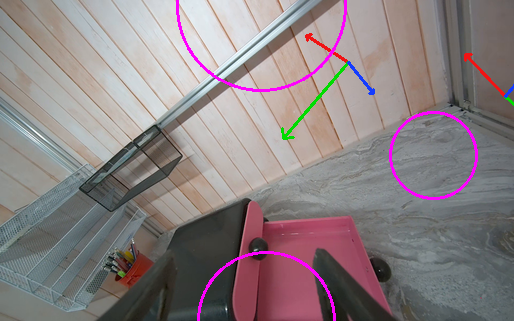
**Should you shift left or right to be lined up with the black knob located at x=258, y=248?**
right

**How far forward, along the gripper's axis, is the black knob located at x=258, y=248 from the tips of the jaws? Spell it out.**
one hundred twenty-seven millimetres

